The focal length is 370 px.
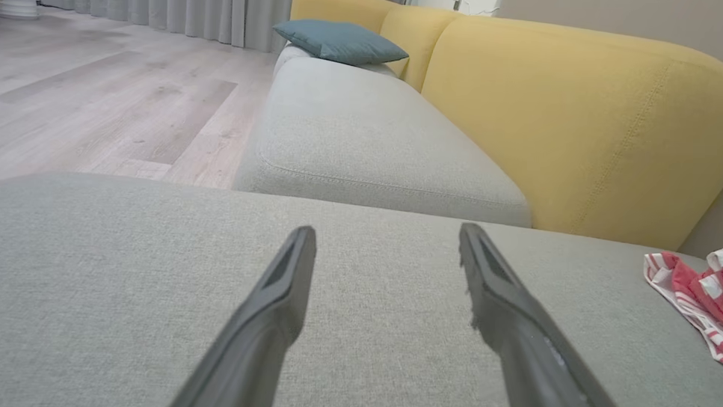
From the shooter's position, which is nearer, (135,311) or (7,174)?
(135,311)

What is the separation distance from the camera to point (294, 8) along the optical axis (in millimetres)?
2638

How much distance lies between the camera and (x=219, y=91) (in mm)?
2015

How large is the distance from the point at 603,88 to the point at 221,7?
344.7cm

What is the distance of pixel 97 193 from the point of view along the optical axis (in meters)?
0.37

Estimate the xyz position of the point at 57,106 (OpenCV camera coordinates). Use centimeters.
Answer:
(-112.9, -36.0, 138.8)

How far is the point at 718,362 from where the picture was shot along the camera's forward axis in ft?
1.01

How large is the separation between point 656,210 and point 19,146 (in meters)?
1.63

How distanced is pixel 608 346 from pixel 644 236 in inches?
20.00

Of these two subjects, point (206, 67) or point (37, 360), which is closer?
point (37, 360)

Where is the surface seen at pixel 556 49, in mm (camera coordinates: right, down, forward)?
(439, -347, 790)

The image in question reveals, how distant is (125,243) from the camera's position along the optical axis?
304mm

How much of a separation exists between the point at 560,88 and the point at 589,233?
1.006ft

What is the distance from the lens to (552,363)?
0.200 ft

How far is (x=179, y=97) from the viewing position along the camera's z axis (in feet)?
5.87

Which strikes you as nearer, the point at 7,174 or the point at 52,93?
the point at 7,174

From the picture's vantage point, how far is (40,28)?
2.36m

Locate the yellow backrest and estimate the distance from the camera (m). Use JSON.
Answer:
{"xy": [579, 114], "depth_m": 0.674}
